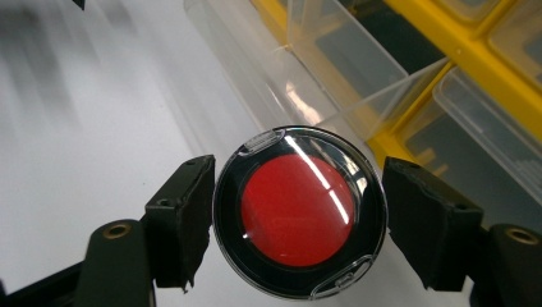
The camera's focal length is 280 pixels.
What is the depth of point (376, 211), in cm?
8.2
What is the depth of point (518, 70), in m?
0.120
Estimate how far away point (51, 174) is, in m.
0.224
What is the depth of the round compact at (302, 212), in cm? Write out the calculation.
True size ≈ 5.1 cm
Edges: (214, 212), (386, 212)
Apparent size = 386 - 214 = 172 px
Depth = focal length × true size / apparent size = 280 × 5.1 / 172 = 8.3 cm
